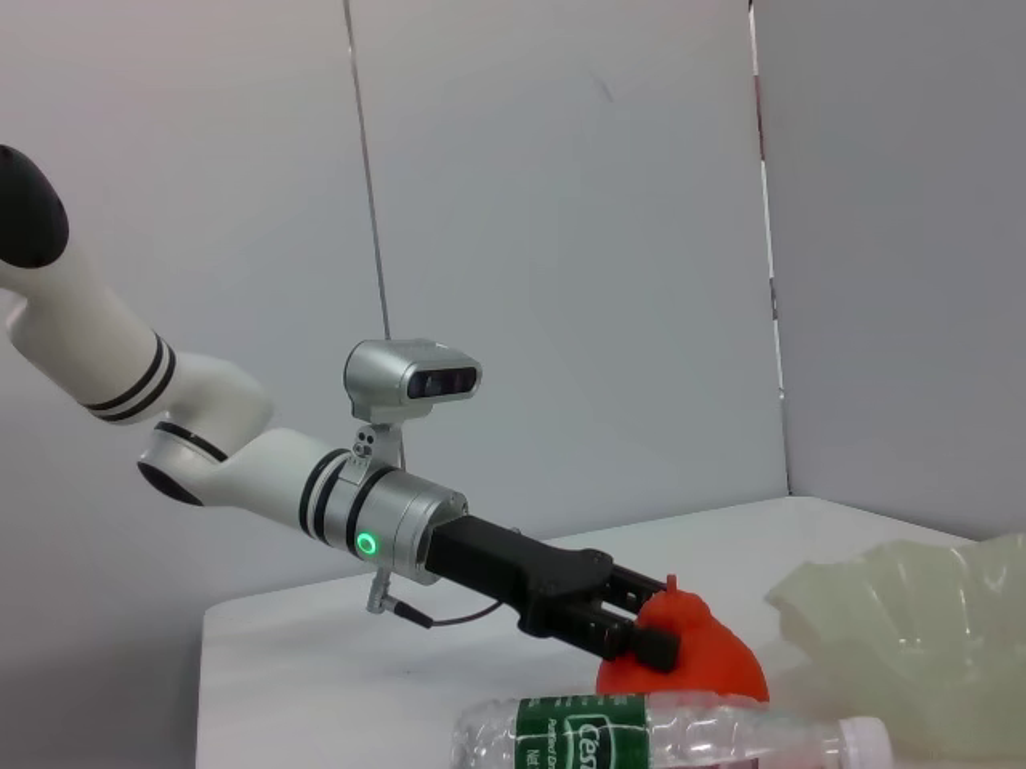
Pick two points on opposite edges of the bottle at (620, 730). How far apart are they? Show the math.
True span ≈ 17.4 cm
Opposite edges: (456, 730), (885, 730)
Span in pixels = 885 − 456 = 429 px
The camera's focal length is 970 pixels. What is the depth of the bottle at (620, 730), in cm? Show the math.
Distance from the camera = focal length × true span / span in pixels = 970 × 17.4 / 429 = 39.3 cm
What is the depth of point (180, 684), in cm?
85.4
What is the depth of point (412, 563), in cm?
56.6
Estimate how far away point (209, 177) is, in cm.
83.4
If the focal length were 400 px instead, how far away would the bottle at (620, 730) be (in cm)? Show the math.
Distance from the camera = focal length × true span / span in pixels = 400 × 17.4 / 429 = 16.2 cm
